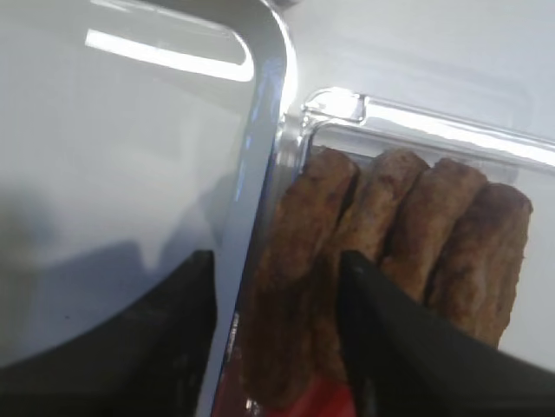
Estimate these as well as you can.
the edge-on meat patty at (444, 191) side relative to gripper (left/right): right
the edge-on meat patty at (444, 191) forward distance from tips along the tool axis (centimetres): 2.9
